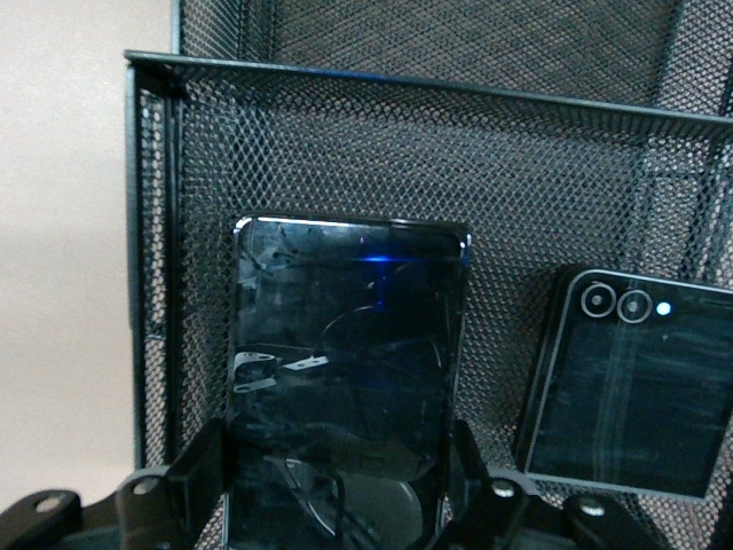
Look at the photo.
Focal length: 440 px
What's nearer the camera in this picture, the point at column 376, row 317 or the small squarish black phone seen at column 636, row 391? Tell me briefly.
The point at column 376, row 317 is in front.

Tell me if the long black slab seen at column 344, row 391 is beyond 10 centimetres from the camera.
yes

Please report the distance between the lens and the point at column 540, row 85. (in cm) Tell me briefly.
It's about 27.1 centimetres away.

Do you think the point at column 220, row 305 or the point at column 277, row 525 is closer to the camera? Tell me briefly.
I'd say the point at column 277, row 525.

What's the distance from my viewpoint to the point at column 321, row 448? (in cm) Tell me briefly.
13.8 centimetres, roughly.

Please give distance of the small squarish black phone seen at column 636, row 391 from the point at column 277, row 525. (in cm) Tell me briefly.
~13.3 centimetres

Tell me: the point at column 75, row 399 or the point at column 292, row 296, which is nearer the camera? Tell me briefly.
the point at column 292, row 296

